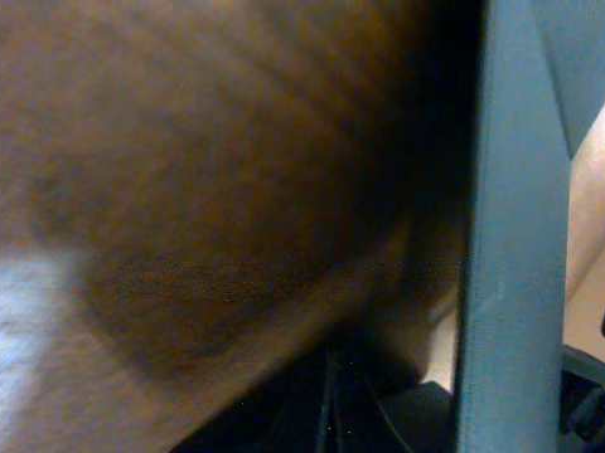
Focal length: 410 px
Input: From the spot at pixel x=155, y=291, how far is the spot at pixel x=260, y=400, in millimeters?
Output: Around 67 millimeters.
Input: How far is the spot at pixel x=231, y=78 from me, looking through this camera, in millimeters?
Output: Around 76 millimeters.
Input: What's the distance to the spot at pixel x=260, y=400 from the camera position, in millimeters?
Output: Around 135 millimeters.
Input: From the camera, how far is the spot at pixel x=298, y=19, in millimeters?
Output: Around 79 millimeters.
